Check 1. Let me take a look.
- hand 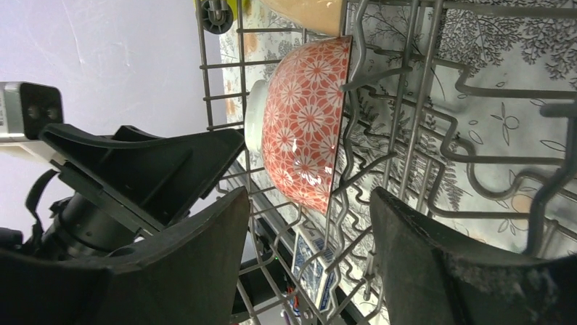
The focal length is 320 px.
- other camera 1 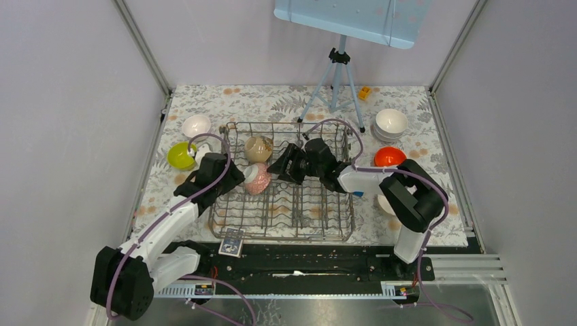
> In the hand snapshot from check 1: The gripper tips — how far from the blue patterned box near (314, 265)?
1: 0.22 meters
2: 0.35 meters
1: 0.22 meters
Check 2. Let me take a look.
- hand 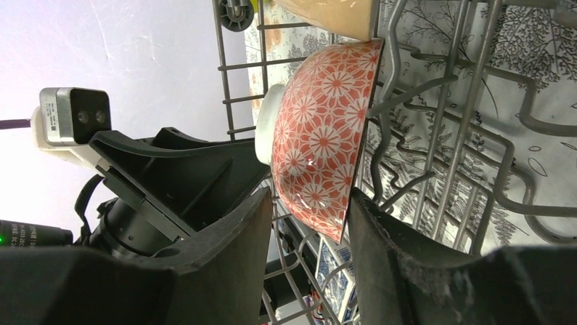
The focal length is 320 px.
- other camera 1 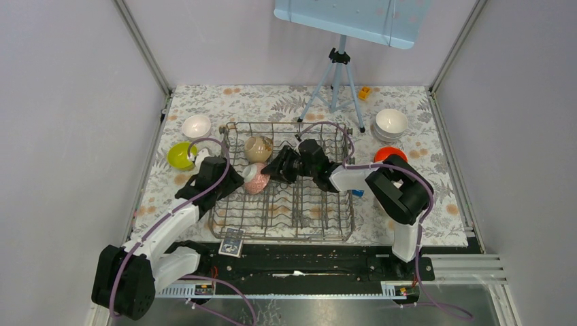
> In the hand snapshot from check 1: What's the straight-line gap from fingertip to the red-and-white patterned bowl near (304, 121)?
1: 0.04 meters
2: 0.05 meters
1: 0.04 meters
